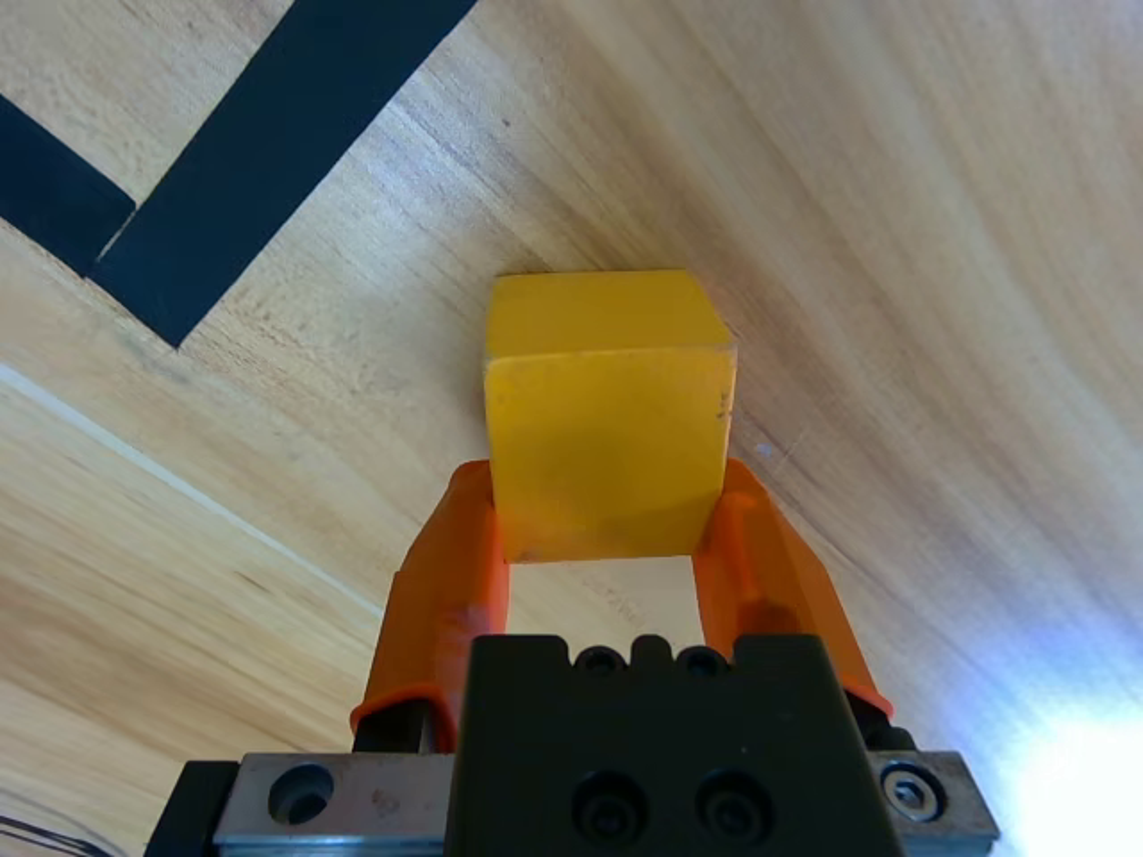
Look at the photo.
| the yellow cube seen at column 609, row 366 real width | 3.9cm |
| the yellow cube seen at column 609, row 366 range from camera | 10.8cm |
